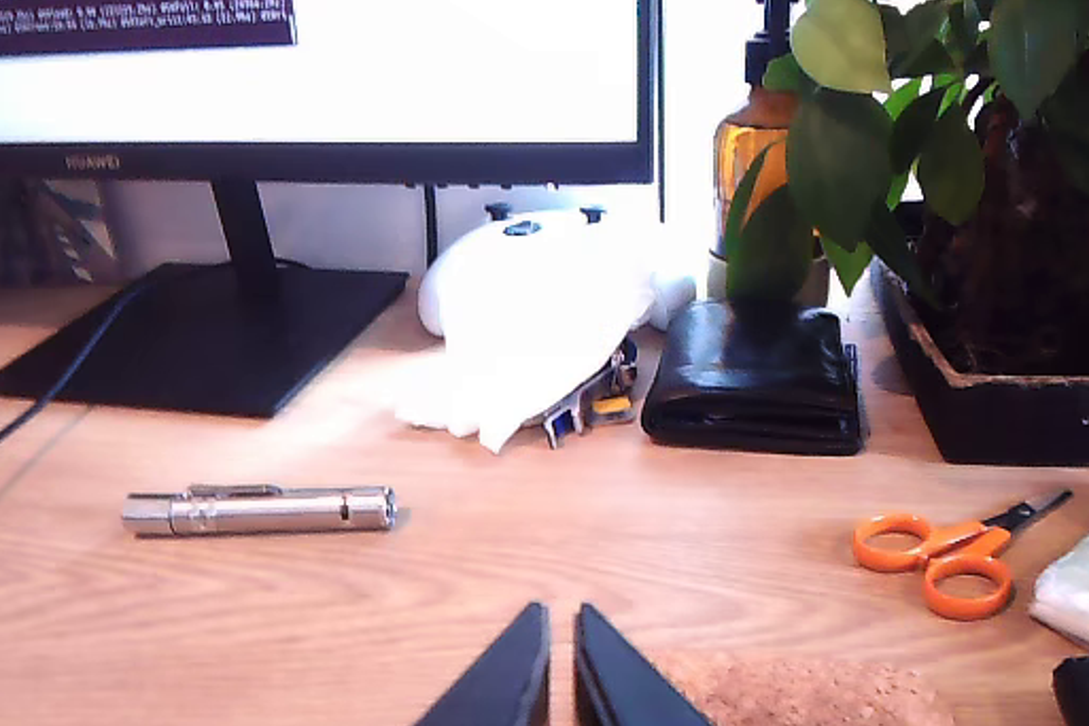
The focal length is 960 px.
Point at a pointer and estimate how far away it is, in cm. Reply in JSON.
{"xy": [260, 512], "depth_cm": 39.2}
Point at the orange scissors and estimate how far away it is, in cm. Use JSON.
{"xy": [939, 559], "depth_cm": 34.4}
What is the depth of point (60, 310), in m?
0.631
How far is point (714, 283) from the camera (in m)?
0.517
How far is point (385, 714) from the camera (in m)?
0.308
